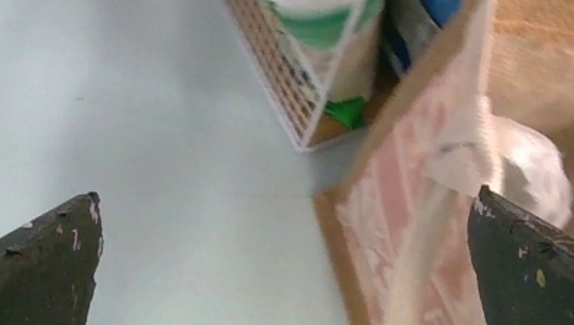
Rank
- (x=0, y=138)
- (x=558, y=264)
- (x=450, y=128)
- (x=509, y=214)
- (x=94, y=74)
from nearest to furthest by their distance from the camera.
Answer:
1. (x=558, y=264)
2. (x=509, y=214)
3. (x=450, y=128)
4. (x=0, y=138)
5. (x=94, y=74)

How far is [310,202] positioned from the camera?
0.450 m

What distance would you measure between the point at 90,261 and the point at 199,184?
29.8 centimetres

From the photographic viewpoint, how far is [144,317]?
0.397m

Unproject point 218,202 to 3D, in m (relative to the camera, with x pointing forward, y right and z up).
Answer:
(0.438, -0.048, -0.027)

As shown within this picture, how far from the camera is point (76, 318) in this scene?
13.4cm

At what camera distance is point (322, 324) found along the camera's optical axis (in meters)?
0.413

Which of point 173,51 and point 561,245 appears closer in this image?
point 561,245

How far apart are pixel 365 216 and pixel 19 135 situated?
247mm

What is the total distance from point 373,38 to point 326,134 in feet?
0.274

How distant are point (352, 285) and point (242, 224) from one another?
0.085 metres

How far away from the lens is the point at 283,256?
1.408 ft

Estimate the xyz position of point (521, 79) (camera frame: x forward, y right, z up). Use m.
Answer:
(0.272, 0.103, 0.037)

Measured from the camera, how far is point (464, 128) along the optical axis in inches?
8.57

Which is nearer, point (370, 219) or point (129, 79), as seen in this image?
point (370, 219)

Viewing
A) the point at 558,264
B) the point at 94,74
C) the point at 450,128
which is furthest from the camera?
the point at 94,74

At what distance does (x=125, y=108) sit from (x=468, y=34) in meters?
0.292

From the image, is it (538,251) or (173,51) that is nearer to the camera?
(538,251)

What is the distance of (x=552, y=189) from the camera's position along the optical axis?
0.254 metres

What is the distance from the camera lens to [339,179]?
45.7 centimetres

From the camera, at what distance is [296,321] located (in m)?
0.411

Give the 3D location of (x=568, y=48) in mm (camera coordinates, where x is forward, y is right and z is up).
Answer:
(253, 116, 47)

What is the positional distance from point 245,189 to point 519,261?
0.336 meters
